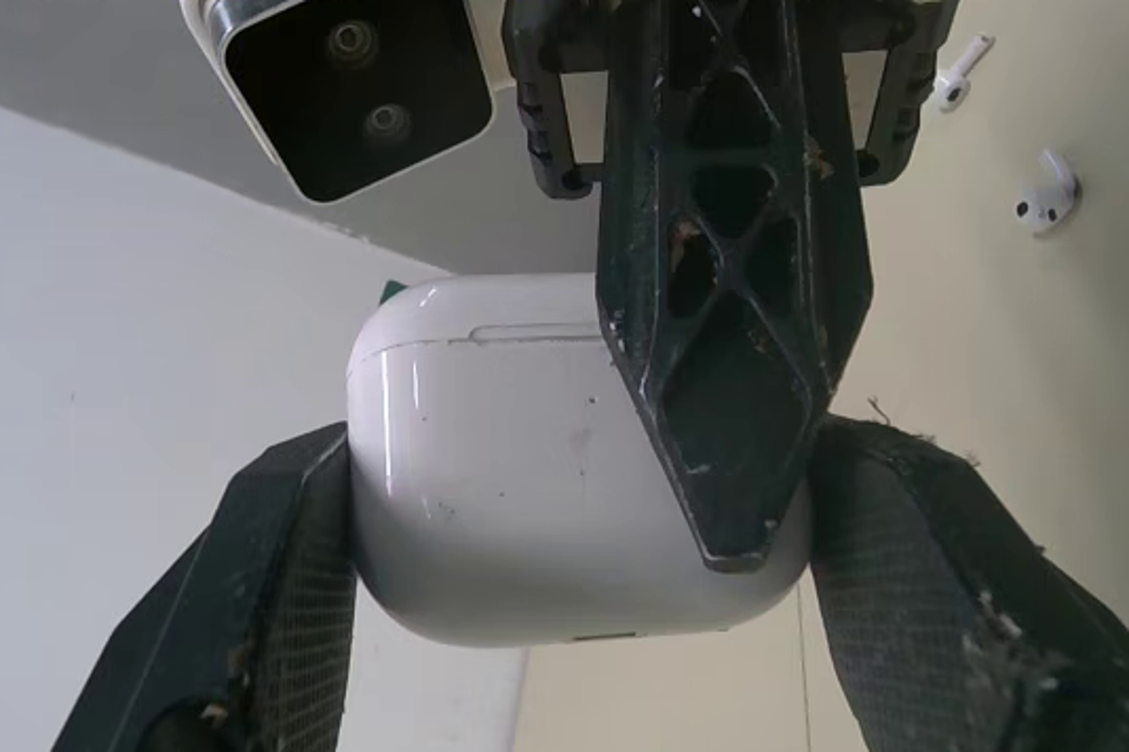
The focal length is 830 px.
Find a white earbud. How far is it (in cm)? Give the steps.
Location: (1047, 205)
Opposite edges: (1032, 230), (1067, 163)
Size in pixels = √((1067 - 1032)² + (230 - 163)²) = 76 px
True size ≈ 2.2 cm
Depth = focal length · true size / size in pixels = 830 · 2.2 / 76 = 24.0 cm
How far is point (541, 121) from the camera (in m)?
0.12
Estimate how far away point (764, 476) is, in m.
0.08
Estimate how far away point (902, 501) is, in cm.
7.3
